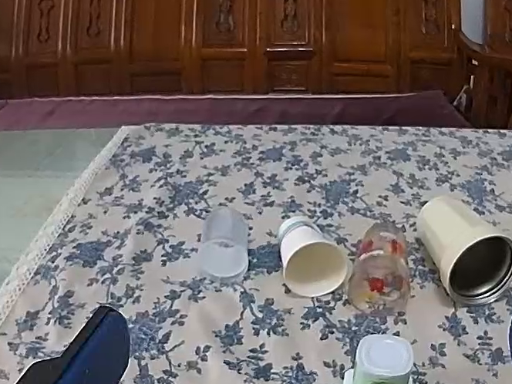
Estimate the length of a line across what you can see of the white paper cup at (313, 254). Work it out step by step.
Physical size ≈ 7.0 cm
Edge pixels: (280, 260), (345, 250)
Apparent size = √((345 − 280)² + (260 − 250)²) = 66 px
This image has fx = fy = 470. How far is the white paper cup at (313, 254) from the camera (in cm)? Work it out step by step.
Depth = focal length × physical size / apparent size = 470 × 7.0 / 66 = 49.8 cm
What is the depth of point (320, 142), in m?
0.907
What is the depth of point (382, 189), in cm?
74.6
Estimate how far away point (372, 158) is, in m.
0.849
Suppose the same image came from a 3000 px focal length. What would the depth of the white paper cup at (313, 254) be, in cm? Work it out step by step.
Depth = focal length × physical size / apparent size = 3000 × 7.0 / 66 = 318.2 cm
